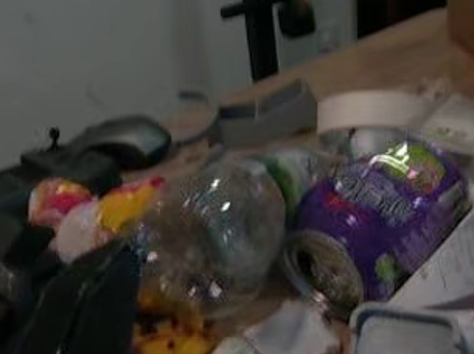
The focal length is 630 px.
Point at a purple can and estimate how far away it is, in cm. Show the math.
Position in the image: (373, 221)
Opposite edges: (302, 290), (438, 154)
Apparent size = sqrt((438 - 302)^2 + (290 - 154)^2) = 192 px
Actual size: about 10.3 cm
Distance from the camera = focal length * actual size / apparent size = 630 * 10.3 / 192 = 33.8 cm
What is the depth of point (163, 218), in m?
0.28
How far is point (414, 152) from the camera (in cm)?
34.1
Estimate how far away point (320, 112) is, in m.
0.44
